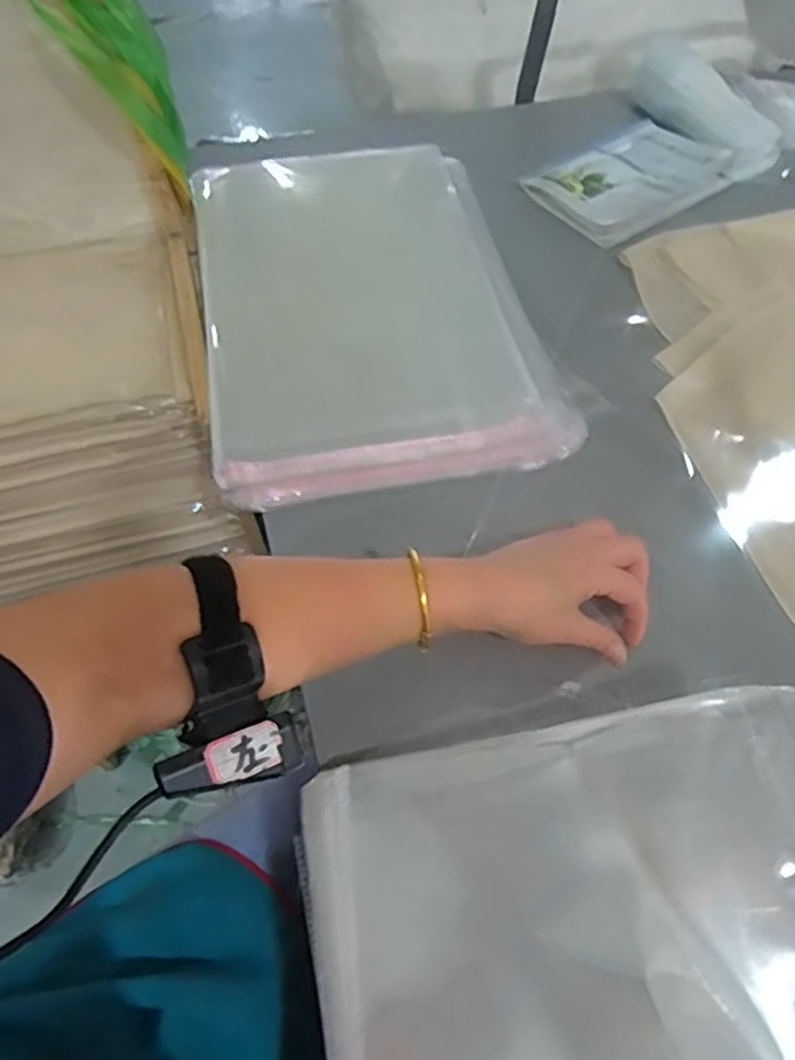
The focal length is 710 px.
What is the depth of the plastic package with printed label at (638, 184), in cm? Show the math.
Edge pixels: (520, 185), (731, 156)
Physical span ≈ 24.1 cm
Span in pixels = √((731 - 520)² + (185 - 156)²) = 213 px
Distance from the camera = focal length · physical span / span in pixels = 710 · 24.1 / 213 = 80.3 cm
